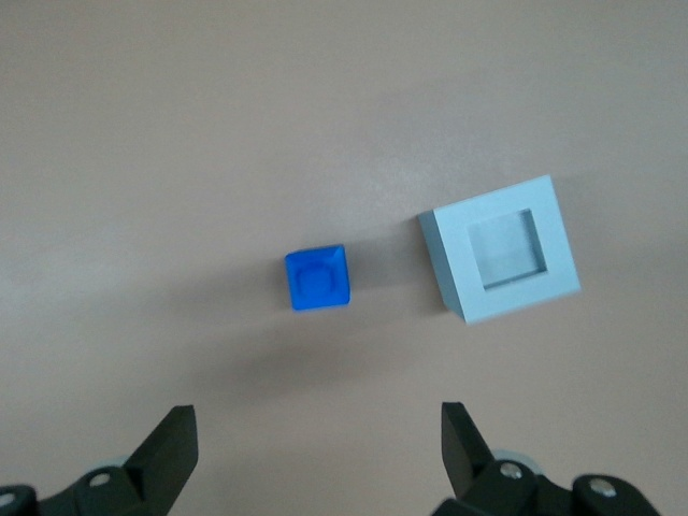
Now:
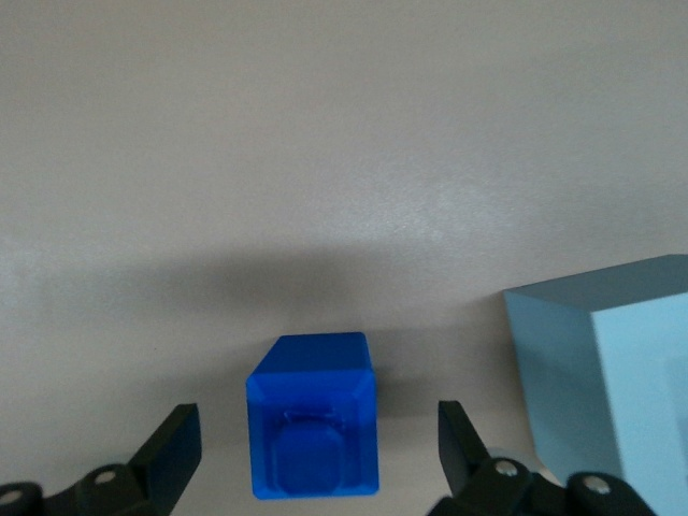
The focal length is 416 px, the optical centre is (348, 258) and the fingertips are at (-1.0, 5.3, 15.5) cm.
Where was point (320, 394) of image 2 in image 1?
[318, 259]
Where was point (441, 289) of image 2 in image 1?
[383, 218]
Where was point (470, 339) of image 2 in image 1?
[401, 242]
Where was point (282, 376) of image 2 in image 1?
[300, 252]
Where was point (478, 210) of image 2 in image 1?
[400, 171]
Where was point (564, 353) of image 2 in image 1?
[432, 236]
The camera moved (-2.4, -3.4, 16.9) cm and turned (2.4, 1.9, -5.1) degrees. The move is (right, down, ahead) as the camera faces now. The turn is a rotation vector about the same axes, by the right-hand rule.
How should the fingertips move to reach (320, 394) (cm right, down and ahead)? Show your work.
Match in image 1: (318, 259)
Lens distortion: small
Corrected for the turn = (318, 259) rotated by (-2.4, -1.9, 5.1) degrees = (303, 273)
Shift in y = 273 − 394 = -121 px
Pixels from centre = 273 − 258 = 15 px
Depth = (focal length × move down − pixels from centre × move ahead) ÷ shift = (416 × (-3.4) − 15 × 16.9) ÷ (-121) = (-1414.4 − 253.5) ÷ (-121) = -1667.9 ÷ (-121) = 13.8 cm
Right of the camera = (x − centre x) × depth ÷ focal length = (320 − 348) × 13.8 ÷ 416 = -0.9 cm
Down from the camera = (y − centre y) × depth ÷ focal length = (394 − 258) × 13.8 ÷ 416 = 4.5 cm
Offset = (right, down, depth) − fingertips = (-0.9, 4.5, 13.8) − (-1.0, 5.3, 15.5) = (0.1, -0.8, -1.7) cm
Between the fingers? maybe
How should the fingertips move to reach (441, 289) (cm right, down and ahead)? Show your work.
Match in image 1: (383, 218)
Lens distortion: small
Corrected for the turn = (383, 218) rotated by (-2.4, -1.9, 5.1) degrees = (372, 238)
Shift in x = 372 − 441 = -69 px
Pixels from centre = 372 − 348 = 24 px
Depth = (focal length × move right − pixels from centre × move ahead) ÷ shift = (416 × (-2.4) − 24 × 16.9) ÷ (-69) = (-998.4 − 405.6) ÷ (-69) = -1404 ÷ (-69) = 20.3 cm
Right of the camera = (x − centre x) × depth ÷ focal length = (441 − 348) × 20.3 ÷ 416 = 4.5 cm
Down from the camera = (y − centre y) × depth ÷ focal length = (289 − 258) × 20.3 ÷ 416 = 1.5 cm
Offset = (right, down, depth) − fingertips = (4.5, 1.5, 20.3) − (-1.0, 5.3, 15.5) = (5.5, -3.8, 4.8) cm
Between the fingers? no
